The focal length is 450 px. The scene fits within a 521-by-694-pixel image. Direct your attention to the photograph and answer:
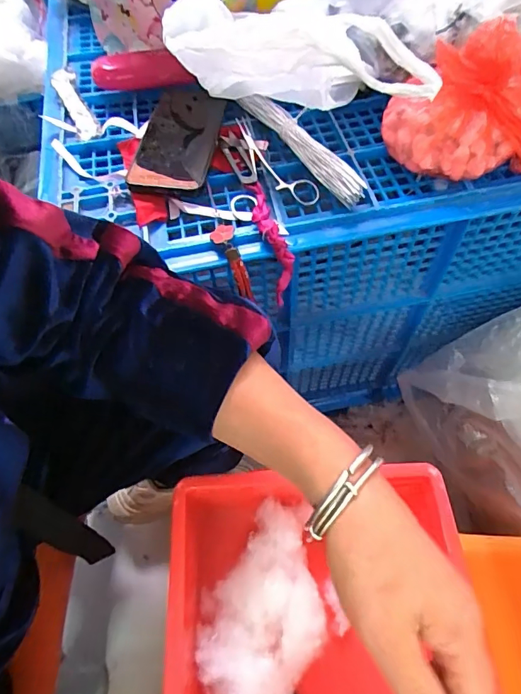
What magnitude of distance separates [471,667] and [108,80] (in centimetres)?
59.5

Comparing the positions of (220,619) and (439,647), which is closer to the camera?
(439,647)

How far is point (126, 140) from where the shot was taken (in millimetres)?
487

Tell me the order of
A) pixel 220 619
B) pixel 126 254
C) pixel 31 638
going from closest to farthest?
1. pixel 126 254
2. pixel 220 619
3. pixel 31 638

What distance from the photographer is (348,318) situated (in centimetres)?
57.2

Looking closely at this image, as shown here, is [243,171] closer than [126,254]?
No

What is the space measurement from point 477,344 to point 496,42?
31.6cm

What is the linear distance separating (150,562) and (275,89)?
73.7 centimetres

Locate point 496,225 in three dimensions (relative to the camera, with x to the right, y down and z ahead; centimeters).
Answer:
(24.4, -12.8, 46.6)

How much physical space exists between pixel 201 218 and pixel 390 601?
1.135 ft

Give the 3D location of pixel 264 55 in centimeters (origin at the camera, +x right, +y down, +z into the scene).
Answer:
(0.4, -25.0, 36.8)

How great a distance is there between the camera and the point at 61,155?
0.470m

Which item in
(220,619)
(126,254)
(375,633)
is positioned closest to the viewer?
(375,633)

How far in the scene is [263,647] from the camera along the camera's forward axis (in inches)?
15.64

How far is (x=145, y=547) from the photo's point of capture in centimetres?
78.4

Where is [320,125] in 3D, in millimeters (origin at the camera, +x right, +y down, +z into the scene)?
(70, -257, 503)

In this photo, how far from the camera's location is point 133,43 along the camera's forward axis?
20.59 inches

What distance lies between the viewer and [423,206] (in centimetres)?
42.8

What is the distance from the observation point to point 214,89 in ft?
1.485

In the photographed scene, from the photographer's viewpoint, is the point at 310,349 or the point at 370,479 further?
the point at 310,349

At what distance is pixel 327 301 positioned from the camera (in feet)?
1.750

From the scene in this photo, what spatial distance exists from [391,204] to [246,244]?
0.148 metres

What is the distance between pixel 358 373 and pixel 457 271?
25.0 cm
